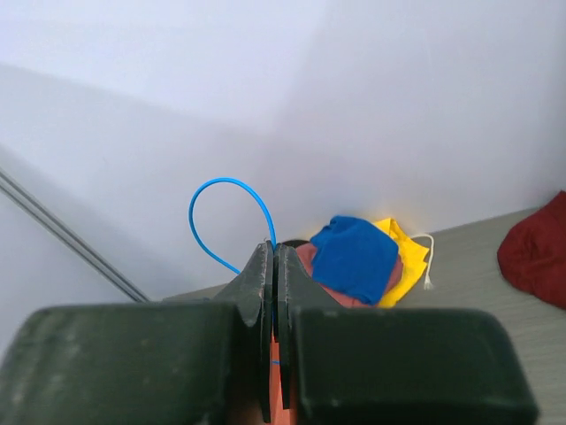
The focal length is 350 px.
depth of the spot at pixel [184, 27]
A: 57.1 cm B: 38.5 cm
A
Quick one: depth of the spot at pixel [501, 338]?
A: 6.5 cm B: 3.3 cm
B
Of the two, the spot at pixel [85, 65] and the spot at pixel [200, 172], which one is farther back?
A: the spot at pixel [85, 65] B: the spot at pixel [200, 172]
B
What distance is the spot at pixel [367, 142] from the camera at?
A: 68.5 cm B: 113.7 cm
A
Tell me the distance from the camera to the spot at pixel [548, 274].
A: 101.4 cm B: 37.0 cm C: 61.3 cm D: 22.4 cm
C
